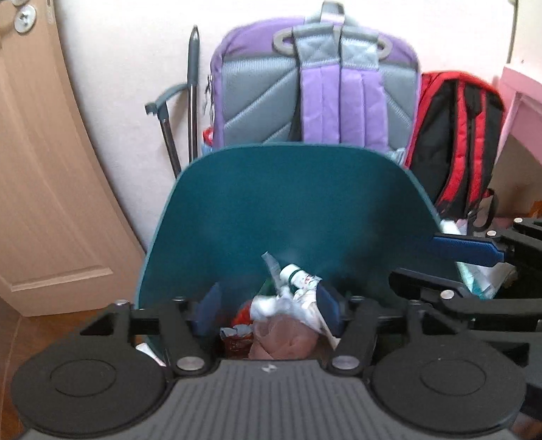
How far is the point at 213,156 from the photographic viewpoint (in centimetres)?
26.5

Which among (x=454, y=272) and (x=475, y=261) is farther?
(x=454, y=272)

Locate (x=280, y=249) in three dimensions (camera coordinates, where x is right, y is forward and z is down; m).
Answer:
(0.014, 0.373, 0.041)

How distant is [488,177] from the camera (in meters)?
0.47

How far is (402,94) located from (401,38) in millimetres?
207

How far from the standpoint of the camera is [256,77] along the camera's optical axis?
29.7 cm

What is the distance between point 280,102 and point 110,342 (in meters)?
0.32

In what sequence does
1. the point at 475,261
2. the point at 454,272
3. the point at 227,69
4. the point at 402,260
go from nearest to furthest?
the point at 475,261
the point at 454,272
the point at 402,260
the point at 227,69

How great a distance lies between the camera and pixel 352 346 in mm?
65

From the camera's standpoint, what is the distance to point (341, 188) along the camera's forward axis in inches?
11.90

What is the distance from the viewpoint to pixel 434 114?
42.1cm

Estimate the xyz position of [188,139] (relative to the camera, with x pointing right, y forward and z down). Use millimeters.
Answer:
(-171, 512, -166)

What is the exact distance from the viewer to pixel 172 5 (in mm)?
337

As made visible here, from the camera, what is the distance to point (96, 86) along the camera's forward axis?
42.4 cm

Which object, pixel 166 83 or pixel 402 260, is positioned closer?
pixel 402 260

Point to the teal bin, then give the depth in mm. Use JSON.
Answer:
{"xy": [289, 206], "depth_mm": 326}

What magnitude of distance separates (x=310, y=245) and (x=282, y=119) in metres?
0.18

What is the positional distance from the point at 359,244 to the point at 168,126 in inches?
15.13
